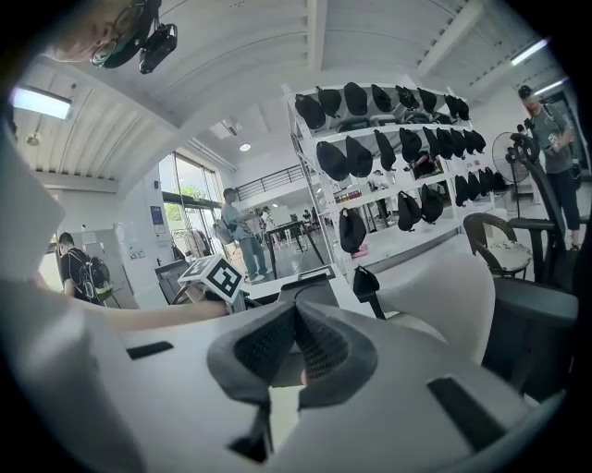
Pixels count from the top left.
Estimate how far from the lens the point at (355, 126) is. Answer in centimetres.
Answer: 86.9
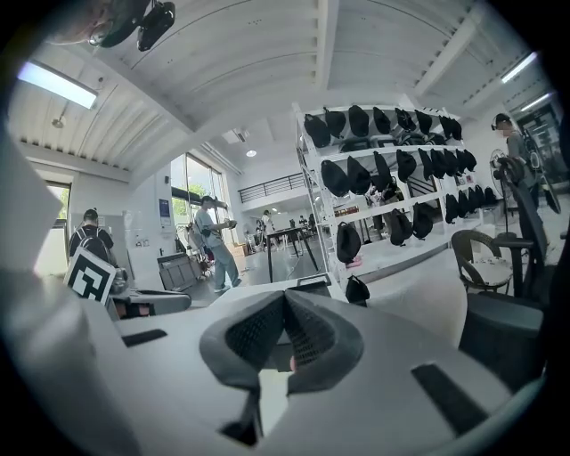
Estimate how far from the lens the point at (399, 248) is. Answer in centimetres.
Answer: 87.1
